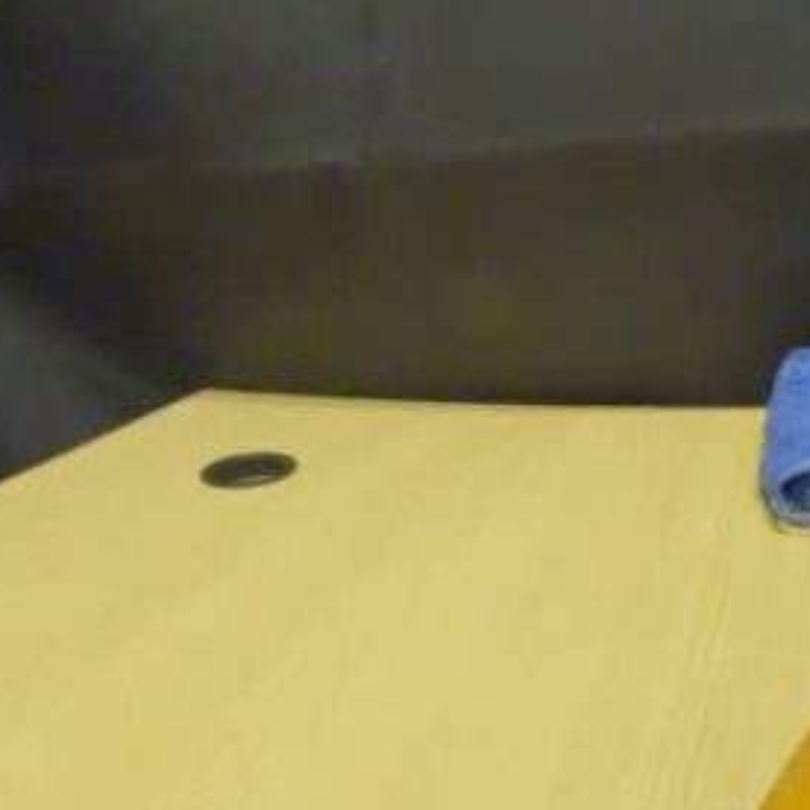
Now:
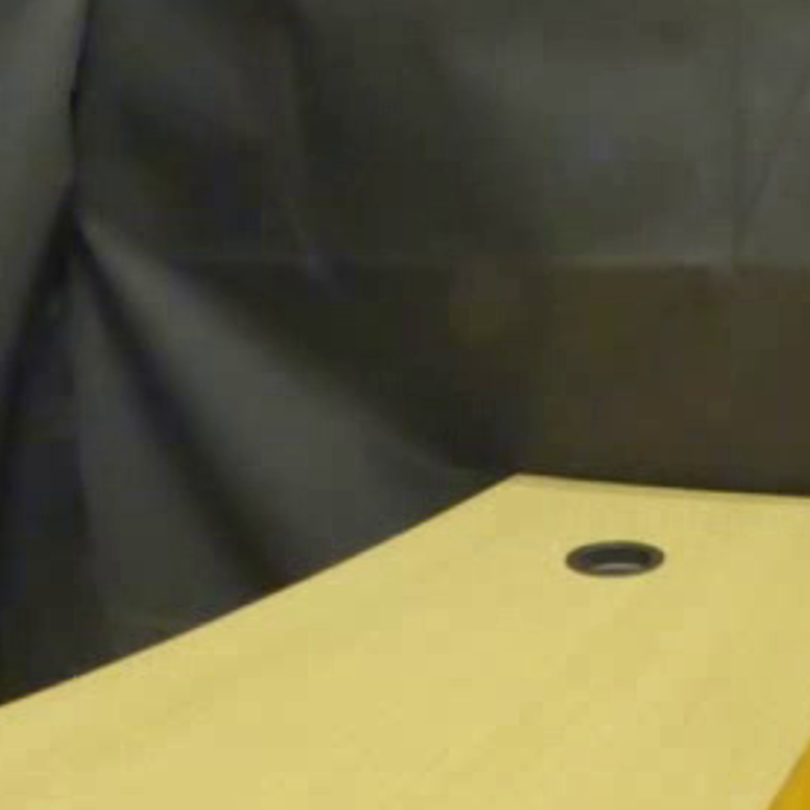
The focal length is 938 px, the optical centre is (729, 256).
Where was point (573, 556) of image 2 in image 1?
[210, 469]
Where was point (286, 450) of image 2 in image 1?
[0, 382]
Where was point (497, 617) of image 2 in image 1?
[127, 534]
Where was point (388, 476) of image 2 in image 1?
[93, 403]
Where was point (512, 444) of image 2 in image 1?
[197, 362]
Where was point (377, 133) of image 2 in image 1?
[47, 57]
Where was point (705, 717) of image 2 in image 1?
[242, 627]
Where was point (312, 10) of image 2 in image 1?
out of view
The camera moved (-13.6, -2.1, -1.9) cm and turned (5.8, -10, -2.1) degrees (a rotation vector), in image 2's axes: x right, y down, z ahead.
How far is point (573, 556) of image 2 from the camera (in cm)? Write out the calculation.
Match in image 1: (210, 469)
Lens distortion: too large to triangulate
Depth ≈ 54.8 cm
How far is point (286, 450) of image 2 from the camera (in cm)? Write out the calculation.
Match in image 1: (0, 382)
Lens distortion: too large to triangulate
Depth ≈ 73.2 cm
